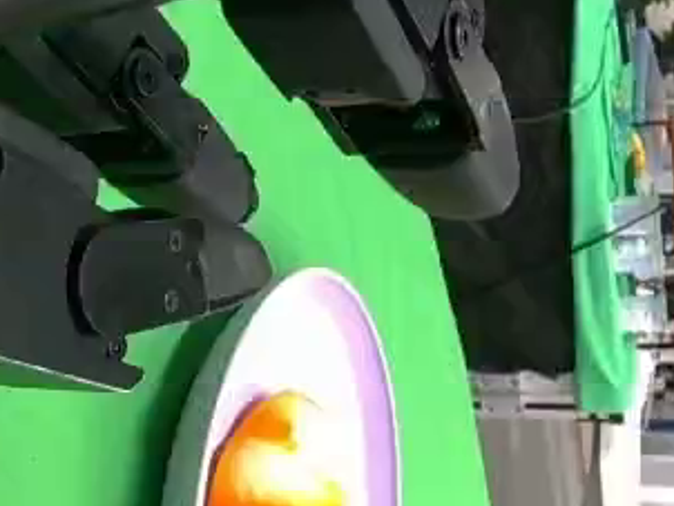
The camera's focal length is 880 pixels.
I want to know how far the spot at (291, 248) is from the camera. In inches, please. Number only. 15.7
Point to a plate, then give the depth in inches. (351, 324), 16.0 inches
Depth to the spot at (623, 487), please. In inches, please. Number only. 62.2
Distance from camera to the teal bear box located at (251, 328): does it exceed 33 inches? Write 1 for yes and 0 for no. Not in frame
